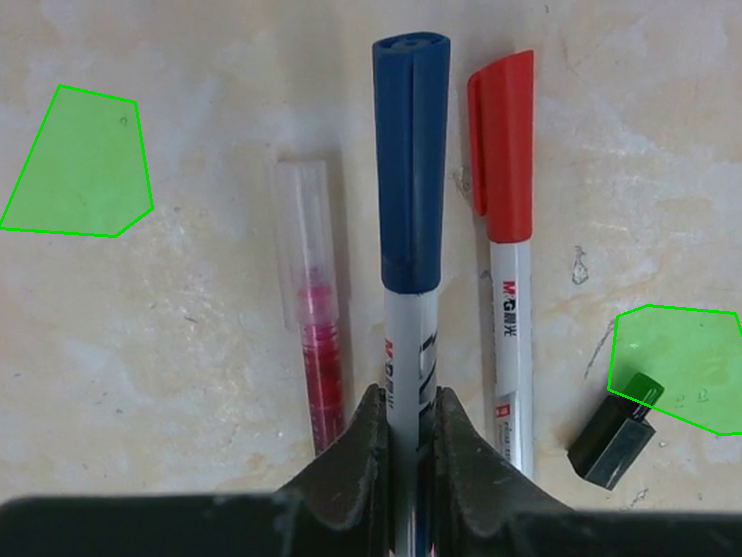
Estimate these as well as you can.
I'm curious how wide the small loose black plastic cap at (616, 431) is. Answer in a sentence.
That'd be about 0.016 m.
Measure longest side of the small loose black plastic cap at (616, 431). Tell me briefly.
Roughly 0.033 m at its longest.
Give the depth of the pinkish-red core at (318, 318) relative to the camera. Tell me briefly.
0.145 m, roughly.
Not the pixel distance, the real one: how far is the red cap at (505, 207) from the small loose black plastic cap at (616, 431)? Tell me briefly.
0.070 m
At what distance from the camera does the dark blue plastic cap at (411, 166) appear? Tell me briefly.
Close to 0.083 m.
